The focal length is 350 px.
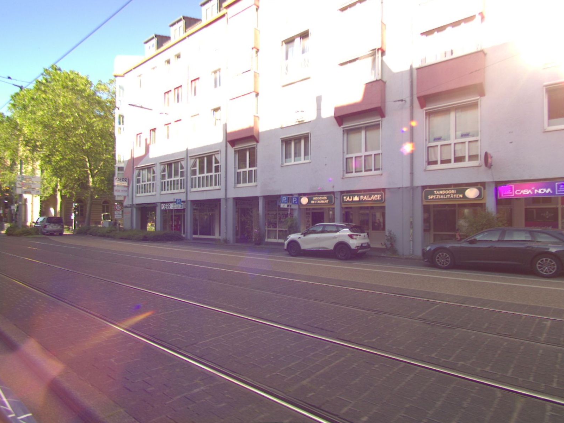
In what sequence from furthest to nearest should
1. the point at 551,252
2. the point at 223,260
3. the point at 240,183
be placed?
the point at 240,183
the point at 223,260
the point at 551,252

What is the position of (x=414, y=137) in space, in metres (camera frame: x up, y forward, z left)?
(3.22, 15.83, -5.92)

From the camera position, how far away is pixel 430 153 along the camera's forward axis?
15683 millimetres

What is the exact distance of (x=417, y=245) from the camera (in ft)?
51.5

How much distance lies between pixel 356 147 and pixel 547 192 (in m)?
8.17

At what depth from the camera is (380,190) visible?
17.2 metres

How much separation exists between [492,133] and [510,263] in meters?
5.40

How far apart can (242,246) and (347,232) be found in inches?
350

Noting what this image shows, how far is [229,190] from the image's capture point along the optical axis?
24.0 m

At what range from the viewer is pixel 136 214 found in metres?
32.7

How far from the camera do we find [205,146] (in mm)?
25822

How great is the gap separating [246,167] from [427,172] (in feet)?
44.8

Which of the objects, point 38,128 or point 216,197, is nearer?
point 216,197

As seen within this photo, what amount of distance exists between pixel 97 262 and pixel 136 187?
22.1 meters

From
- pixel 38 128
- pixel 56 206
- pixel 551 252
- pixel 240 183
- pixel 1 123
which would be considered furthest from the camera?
pixel 56 206

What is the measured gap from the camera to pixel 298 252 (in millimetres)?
16697

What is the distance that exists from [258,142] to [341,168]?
6.31m

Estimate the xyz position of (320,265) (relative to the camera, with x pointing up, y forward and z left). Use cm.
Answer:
(-202, 1352, -146)

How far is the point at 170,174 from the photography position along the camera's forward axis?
3056 cm

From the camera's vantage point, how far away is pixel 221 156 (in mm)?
24641

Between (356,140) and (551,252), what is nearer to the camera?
(551,252)

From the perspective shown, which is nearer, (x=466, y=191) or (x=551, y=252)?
(x=551, y=252)

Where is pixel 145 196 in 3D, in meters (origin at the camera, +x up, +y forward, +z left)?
(1.34, 31.59, 12.39)
